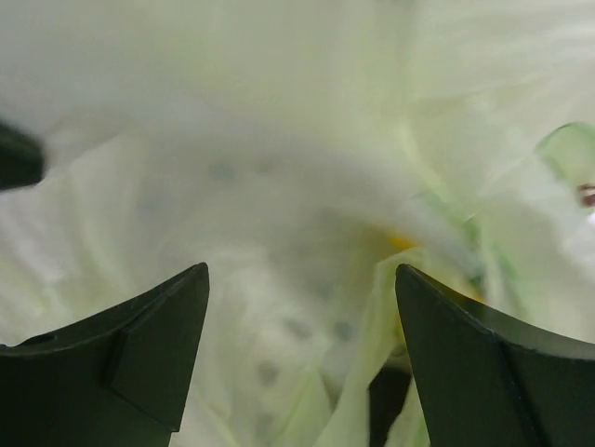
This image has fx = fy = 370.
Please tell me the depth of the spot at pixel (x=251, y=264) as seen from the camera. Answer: approximately 21.9cm
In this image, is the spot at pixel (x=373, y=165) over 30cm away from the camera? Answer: no
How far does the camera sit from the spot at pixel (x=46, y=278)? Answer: approximately 22.1cm
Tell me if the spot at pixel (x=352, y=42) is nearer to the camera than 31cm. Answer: yes
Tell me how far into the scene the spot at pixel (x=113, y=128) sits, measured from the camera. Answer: approximately 19.9cm
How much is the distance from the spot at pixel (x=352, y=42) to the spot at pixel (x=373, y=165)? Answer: approximately 6.4cm
